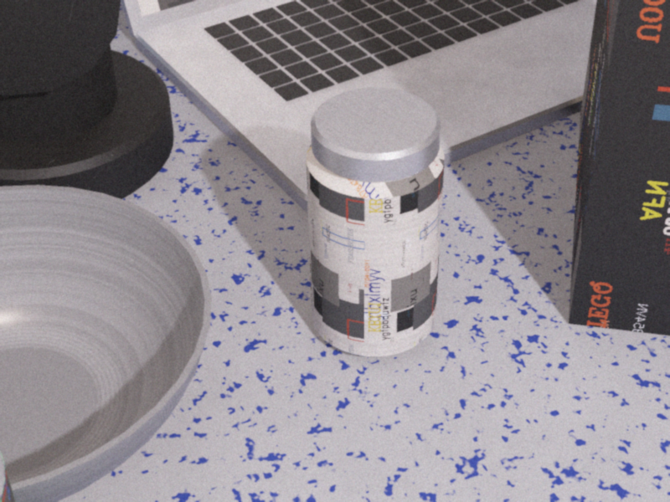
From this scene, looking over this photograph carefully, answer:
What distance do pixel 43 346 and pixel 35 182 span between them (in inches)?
4.20

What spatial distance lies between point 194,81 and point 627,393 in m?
0.347

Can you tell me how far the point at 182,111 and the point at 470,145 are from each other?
0.185 meters

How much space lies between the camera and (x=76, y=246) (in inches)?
22.48

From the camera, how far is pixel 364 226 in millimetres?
498

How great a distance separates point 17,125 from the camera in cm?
63.5

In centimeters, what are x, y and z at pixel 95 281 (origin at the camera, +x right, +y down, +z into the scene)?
(-11.8, 1.5, 56.8)

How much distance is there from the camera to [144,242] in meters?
0.553

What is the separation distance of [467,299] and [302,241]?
98 mm

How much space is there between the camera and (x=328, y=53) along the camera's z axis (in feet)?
2.484

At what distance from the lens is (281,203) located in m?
0.652

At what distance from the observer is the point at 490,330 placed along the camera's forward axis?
570 millimetres

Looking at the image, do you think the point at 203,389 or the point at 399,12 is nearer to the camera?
the point at 203,389

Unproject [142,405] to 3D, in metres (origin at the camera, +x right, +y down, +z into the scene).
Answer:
(-0.086, 0.069, 0.515)

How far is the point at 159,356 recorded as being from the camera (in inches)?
20.88

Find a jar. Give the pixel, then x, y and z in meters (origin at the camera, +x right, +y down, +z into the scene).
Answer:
[374,219], at (0.017, -0.014, 0.496)

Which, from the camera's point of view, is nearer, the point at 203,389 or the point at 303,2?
the point at 203,389

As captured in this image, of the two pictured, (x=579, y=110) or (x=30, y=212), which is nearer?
(x=30, y=212)
